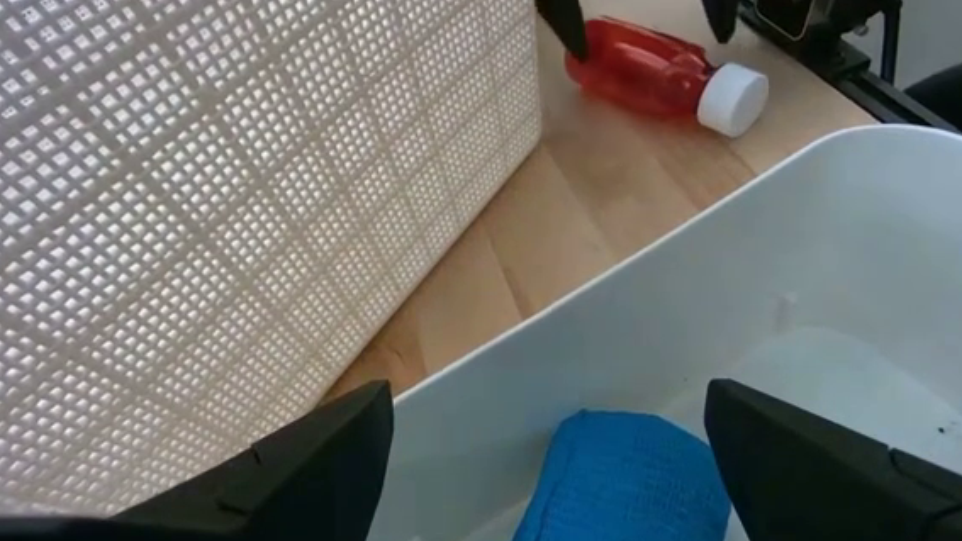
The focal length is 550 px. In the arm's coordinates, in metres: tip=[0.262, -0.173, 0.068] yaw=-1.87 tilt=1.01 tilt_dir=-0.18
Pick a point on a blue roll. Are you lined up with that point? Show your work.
Blue roll: at (620, 504)
Where the gripper would land if it went straight down: (572, 473)
Gap right in the image ≈ 0.011 m
Gap up in the image ≈ -0.009 m
Image right, in the arm's axes = (cos(yaw), sin(yaw)) = (cos(-1.87), sin(-1.87)) = (-0.295, -0.956)
Image up, in the arm's axes = (-sin(yaw), cos(yaw)) = (0.956, -0.295)
Move = gap right · image right + gap up · image up = 0.011 · (-0.295, -0.956) + (-0.009) · (0.956, -0.295) = (-0.012, -0.008) m
Target = tip + move = (0.262, -0.173) + (-0.012, -0.008) = (0.250, -0.181) m
Distance to move = √((-0.012)² + (-0.008)²) = 0.014 m
Lined up (within 0.02 m)? 0.014 < 0.02, so yes
